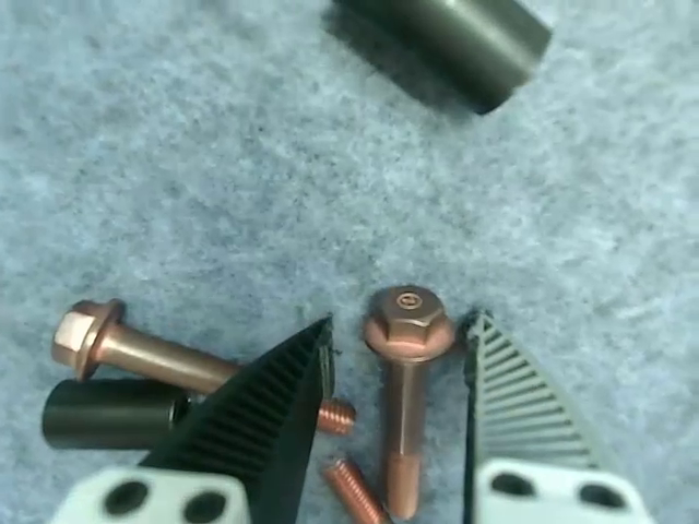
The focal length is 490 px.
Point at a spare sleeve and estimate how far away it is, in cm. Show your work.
Pixel: (104, 413)
Endpoints: (116, 448), (117, 379)
Span in the image = sqrt((117 - 116)^2 + (448 - 379)^2) = 69 px
Real span: about 1.7 cm
Distance from the camera = focal length * real span / span in the image = 490 * 1.7 / 69 = 12.1 cm
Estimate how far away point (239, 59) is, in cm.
9.7
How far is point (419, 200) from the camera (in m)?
0.107
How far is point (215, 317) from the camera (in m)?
0.120
